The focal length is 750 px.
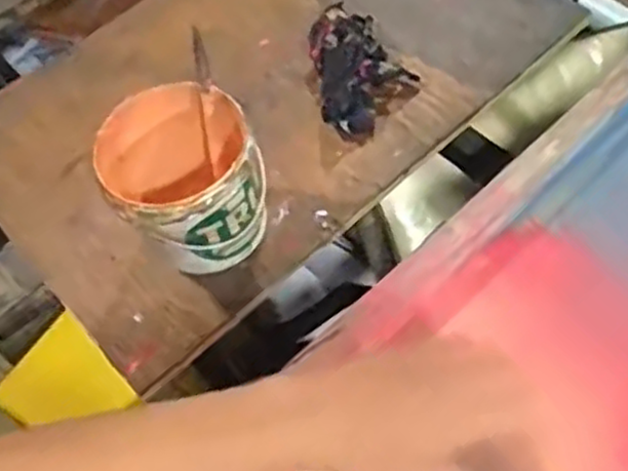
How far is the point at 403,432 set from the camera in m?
0.414

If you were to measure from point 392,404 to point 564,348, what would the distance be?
24.4cm

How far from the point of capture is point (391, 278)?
2.023ft

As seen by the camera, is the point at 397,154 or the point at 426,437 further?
the point at 397,154

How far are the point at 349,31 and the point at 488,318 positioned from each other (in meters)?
0.330

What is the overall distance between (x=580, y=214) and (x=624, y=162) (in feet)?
0.248

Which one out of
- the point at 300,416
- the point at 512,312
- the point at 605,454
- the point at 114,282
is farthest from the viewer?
the point at 114,282

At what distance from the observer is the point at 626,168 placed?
27.22 inches

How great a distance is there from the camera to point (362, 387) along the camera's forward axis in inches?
16.33

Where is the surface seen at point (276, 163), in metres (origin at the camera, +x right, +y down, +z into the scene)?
(-0.037, -0.072, 0.756)

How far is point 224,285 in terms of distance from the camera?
0.688 m

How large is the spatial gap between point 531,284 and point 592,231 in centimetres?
8.4

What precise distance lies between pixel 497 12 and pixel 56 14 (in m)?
1.286

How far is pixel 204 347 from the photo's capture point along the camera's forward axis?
0.650m

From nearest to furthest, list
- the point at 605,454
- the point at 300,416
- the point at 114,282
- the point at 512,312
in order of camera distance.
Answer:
the point at 300,416, the point at 605,454, the point at 512,312, the point at 114,282

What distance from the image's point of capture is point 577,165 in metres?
0.702

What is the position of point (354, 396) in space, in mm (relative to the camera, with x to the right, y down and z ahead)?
(23, 89, 413)

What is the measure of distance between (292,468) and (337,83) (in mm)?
439

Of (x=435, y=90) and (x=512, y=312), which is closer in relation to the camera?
(x=512, y=312)

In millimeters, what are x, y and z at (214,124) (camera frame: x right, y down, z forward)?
(-86, -97, 657)

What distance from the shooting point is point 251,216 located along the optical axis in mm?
647

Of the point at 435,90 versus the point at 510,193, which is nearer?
the point at 510,193

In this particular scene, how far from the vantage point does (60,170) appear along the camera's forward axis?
0.738 meters
